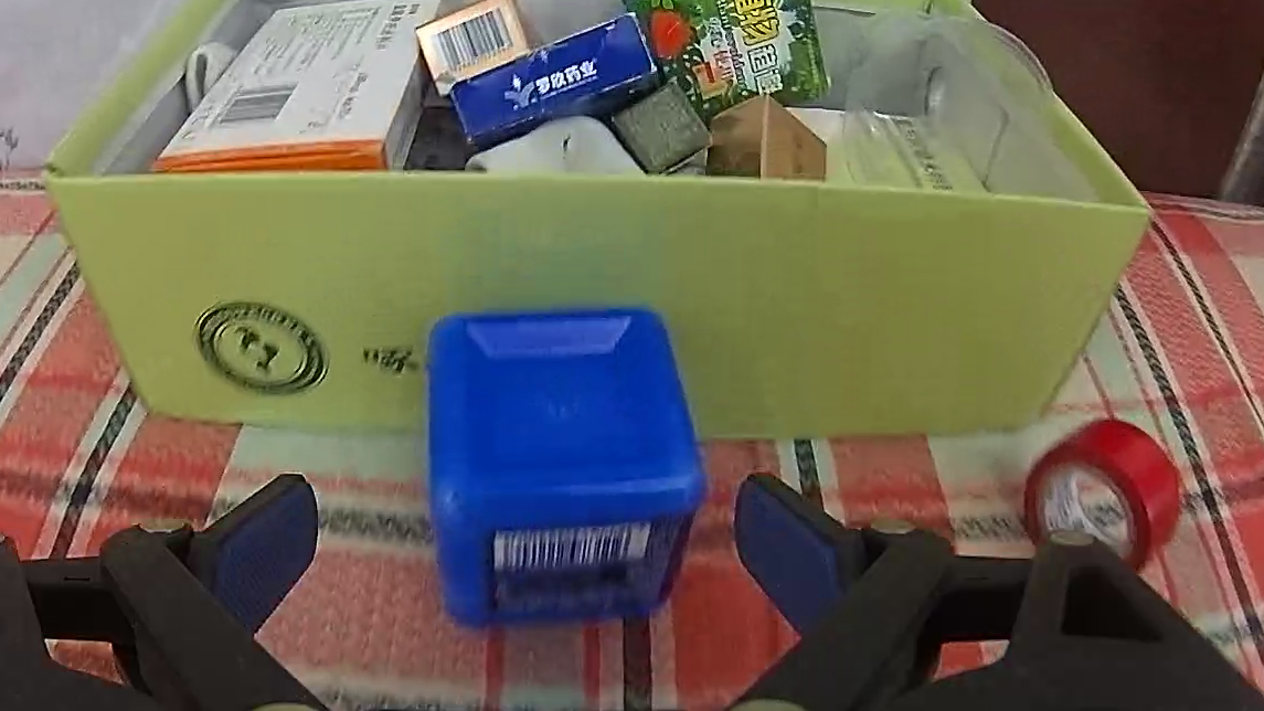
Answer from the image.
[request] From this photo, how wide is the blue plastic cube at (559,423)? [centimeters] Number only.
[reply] 5
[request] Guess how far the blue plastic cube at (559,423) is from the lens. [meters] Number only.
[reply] 0.16
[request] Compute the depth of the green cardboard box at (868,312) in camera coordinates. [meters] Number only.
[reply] 0.19
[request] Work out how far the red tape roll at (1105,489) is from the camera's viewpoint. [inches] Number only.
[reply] 7
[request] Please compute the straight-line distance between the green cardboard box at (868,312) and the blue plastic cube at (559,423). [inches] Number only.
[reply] 3
